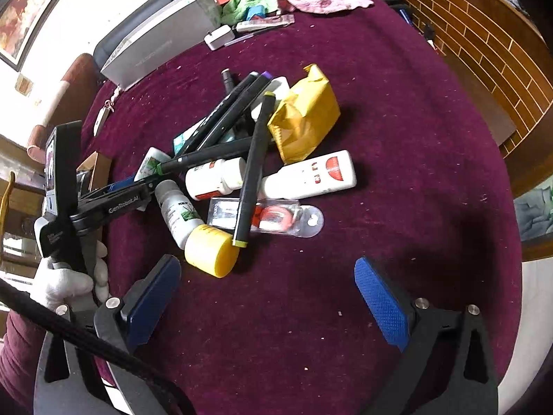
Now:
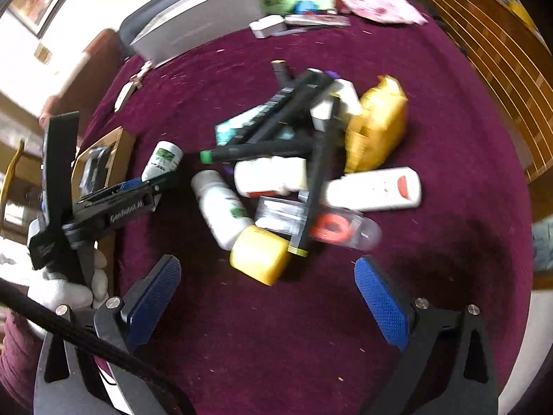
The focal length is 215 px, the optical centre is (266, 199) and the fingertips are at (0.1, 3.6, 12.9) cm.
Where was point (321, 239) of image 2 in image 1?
[262, 230]
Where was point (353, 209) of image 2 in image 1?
[290, 198]
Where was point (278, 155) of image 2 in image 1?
[221, 158]
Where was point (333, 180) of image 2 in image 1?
[272, 174]
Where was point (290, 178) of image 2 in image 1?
[230, 177]
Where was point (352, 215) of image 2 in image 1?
[291, 204]
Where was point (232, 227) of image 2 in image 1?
[184, 229]
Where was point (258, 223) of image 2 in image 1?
[209, 222]
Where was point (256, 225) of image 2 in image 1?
[206, 224]
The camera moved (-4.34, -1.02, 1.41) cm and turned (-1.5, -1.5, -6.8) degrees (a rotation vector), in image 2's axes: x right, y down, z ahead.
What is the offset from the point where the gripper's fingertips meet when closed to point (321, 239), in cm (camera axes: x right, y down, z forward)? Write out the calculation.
Same point in image 1: (262, 230)
Lens distortion: small
Without the rotation = (262, 230) rotated by (1.5, 1.5, 6.8) degrees = (264, 224)
Shift in x = 264 − 321 = -57 px
Pixels from centre = 264 − 266 = -2 px
Depth = (focal length × move right − pixels from centre × move ahead) / shift = (215 × (-4.34) − (-2) × 1.41) / (-57) = (-933.1 − (-2.82)) / (-57) = -930.28 / (-57) = 16.3 cm
Right of the camera = (x − centre x) × depth / focal length = (321 − 266) × 16.3 / 215 = 4.2 cm
Down from the camera = (y − centre y) × depth / focal length = (239 − 199) × 16.3 / 215 = 3.0 cm
From the fingertips = (right, down, depth) − fingertips = (4.2, 3.0, 16.3) − (0.1, 3.6, 12.9) = (4.1, -0.6, 3.4) cm
Is that point where the fingertips would close? no
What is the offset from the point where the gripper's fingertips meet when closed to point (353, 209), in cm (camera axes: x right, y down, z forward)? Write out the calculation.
Same point in image 1: (290, 198)
Lens distortion: too large to triangulate
Depth ≈ 15.7 cm
Right of the camera ≈ 6.8 cm
Down from the camera ≈ 0.7 cm
From the fingertips = (right, down, depth) − fingertips = (6.8, 0.7, 15.7) − (0.1, 3.6, 12.9) = (6.7, -2.9, 2.8) cm
Is that point where the fingertips would close? no
